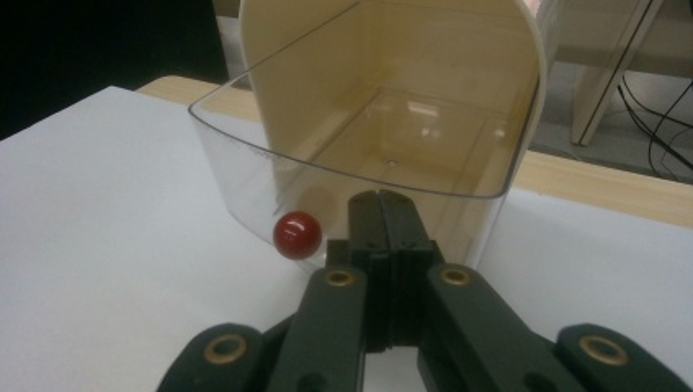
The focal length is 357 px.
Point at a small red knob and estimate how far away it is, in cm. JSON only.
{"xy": [298, 236], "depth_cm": 14.0}
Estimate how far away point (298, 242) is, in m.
0.141
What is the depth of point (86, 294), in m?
0.272
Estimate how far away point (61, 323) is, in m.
0.257
